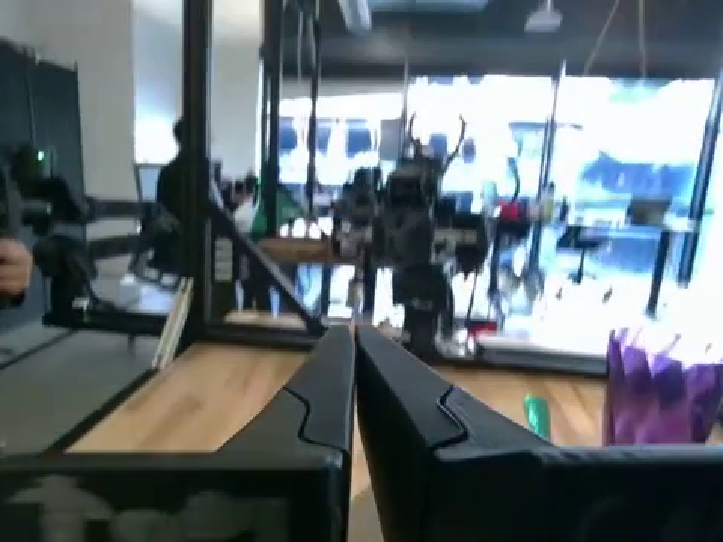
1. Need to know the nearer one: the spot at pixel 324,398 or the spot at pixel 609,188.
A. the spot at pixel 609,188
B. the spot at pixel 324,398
B. the spot at pixel 324,398
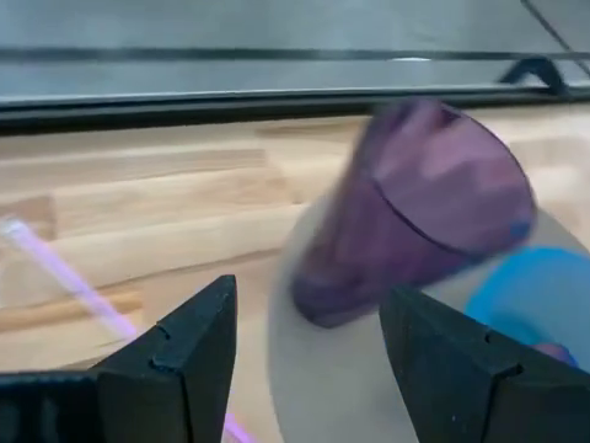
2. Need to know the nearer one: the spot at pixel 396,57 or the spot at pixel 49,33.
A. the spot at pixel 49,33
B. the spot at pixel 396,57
A. the spot at pixel 49,33
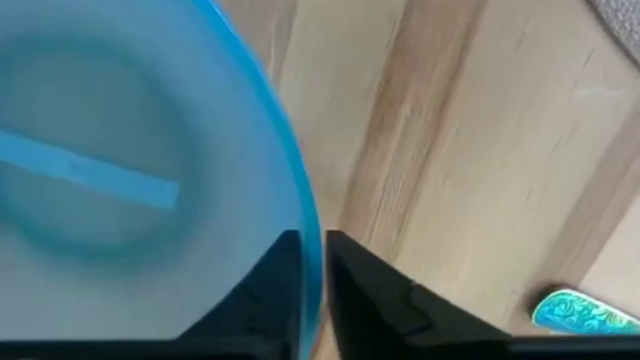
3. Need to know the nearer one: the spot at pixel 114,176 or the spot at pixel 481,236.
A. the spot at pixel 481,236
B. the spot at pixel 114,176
B. the spot at pixel 114,176
